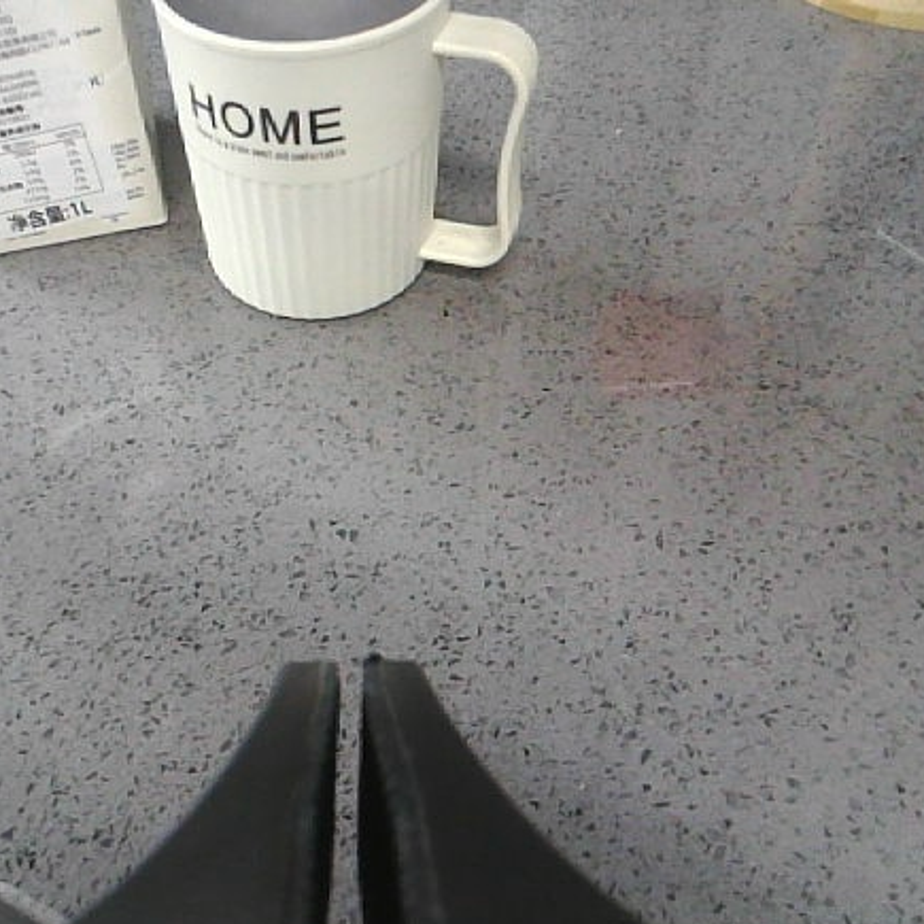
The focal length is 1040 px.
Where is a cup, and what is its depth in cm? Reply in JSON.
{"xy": [306, 100], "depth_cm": 27.6}
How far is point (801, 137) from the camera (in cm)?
39.4
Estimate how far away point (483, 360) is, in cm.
32.8
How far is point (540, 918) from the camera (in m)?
0.07
